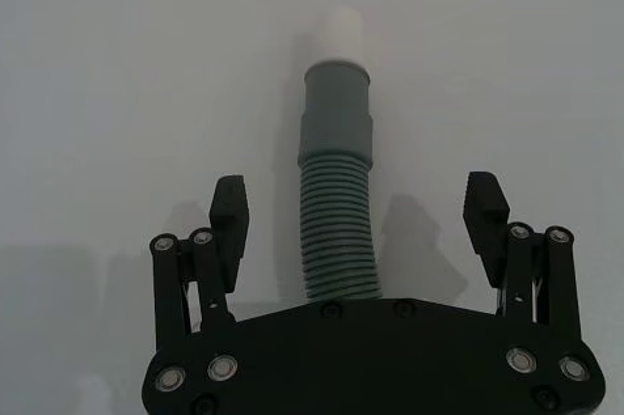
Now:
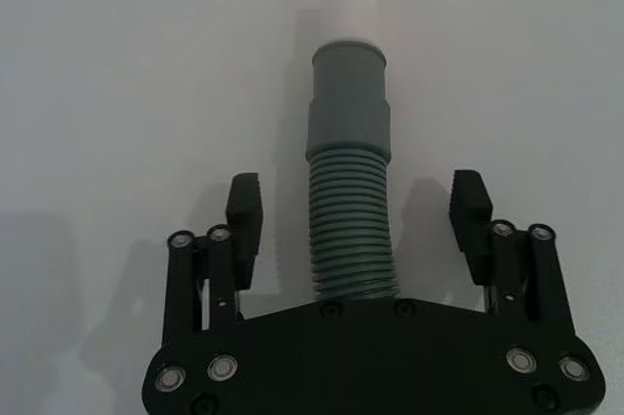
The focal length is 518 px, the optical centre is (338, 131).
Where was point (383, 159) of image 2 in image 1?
[366, 165]
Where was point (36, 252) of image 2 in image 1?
[64, 258]
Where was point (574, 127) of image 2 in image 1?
[545, 137]
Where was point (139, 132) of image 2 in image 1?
[152, 153]
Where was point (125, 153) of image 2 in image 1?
[140, 171]
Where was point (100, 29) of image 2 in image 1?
[117, 63]
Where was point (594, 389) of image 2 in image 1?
on the gripper
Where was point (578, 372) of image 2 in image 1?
on the gripper
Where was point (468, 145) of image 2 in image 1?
[446, 156]
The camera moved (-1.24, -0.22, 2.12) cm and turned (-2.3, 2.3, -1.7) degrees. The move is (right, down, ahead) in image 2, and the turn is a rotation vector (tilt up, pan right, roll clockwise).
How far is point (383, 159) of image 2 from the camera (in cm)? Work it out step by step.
Same point in image 1: (366, 165)
Lens distortion: small
Without the rotation = (366, 165) rotated by (2.3, -2.3, 1.7) degrees = (344, 145)
Shift in x = 344 - 383 = -39 px
Pixels from centre = 344 - 338 = 6 px
Depth = (focal length * move right - pixels from centre * move ahead) / shift = (518 * (-1.24) - 6 * 2.12) / (-39) = (-642.32 - 12.72) / (-39) = -655.04 / (-39) = 16.8 cm
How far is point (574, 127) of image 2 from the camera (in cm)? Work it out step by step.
Same point in image 1: (545, 137)
Lens distortion: small
Without the rotation = (545, 137) rotated by (2.3, -2.3, 1.7) degrees = (521, 122)
Shift in x = 521 - 574 = -53 px
Pixels from centre = 521 - 338 = 183 px
Depth = (focal length * move right - pixels from centre * move ahead) / shift = (518 * (-1.24) - 183 * 2.12) / (-53) = (-642.32 - 387.96) / (-53) = -1030.28 / (-53) = 19.4 cm
